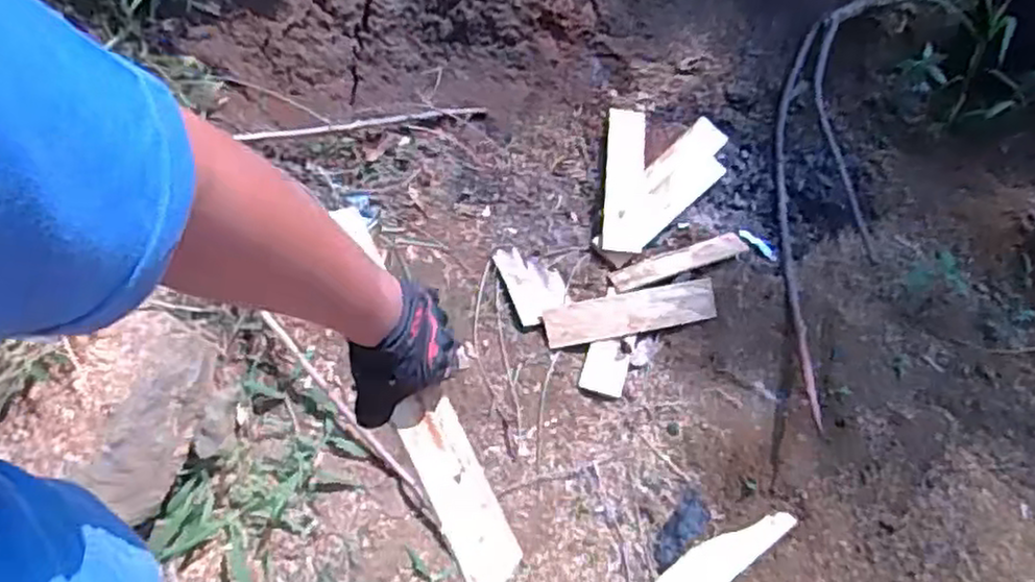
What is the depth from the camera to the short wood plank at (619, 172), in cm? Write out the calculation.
Edge pixels: (629, 110), (621, 252)
Actual size across the view ≈ 34.5 cm
Size in pixels = √((629 − 621)² + (252 − 110)²) = 142 px
Focal length ≈ 760 px
Distance = focal length × actual size ÷ size in pixels = 760 × 34.5 ÷ 142 = 184.6 cm
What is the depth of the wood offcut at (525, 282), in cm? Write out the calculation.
Edge pixels: (500, 249), (535, 326)
Actual size across the view ≈ 19.0 cm
Size in pixels = √((535 − 500)² + (326 − 249)²) = 85 px
Distance = focal length × actual size ÷ size in pixels = 760 × 19.0 ÷ 85 = 169.9 cm
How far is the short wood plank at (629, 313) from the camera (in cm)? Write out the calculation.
Edge pixels: (545, 330), (715, 297)
Actual size across the view ≈ 38.1 cm
Size in pixels = √((715 − 545)² + (330 − 297)²) = 173 px
Distance = focal length × actual size ÷ size in pixels = 760 × 38.1 ÷ 173 = 167.4 cm
